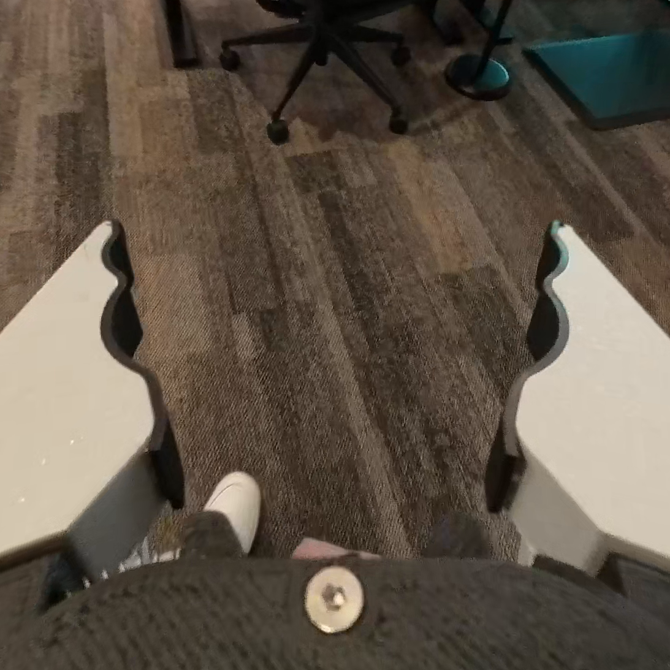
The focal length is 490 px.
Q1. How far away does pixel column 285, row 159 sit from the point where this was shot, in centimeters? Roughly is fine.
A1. 143 cm

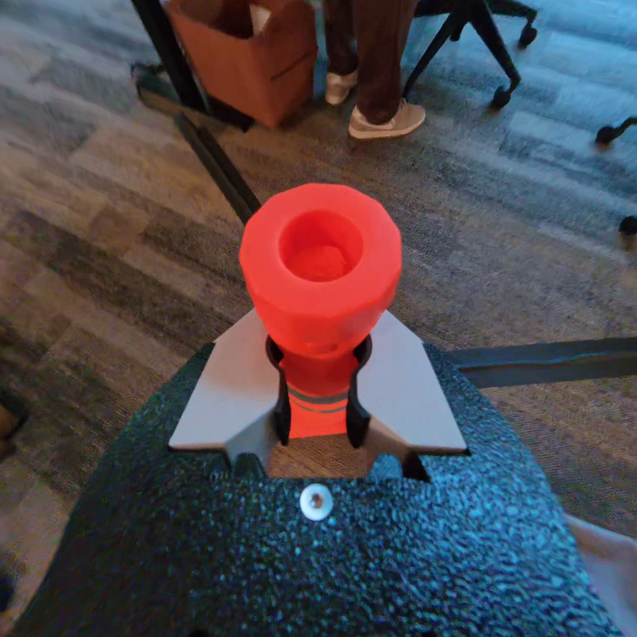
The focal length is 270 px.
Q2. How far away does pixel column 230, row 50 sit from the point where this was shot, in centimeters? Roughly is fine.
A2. 84 cm

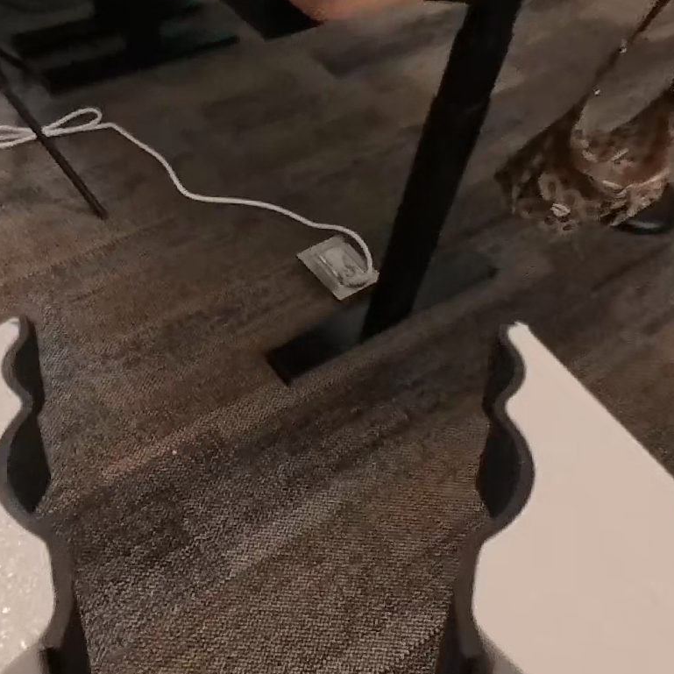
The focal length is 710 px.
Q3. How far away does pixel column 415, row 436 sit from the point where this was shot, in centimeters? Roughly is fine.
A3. 133 cm

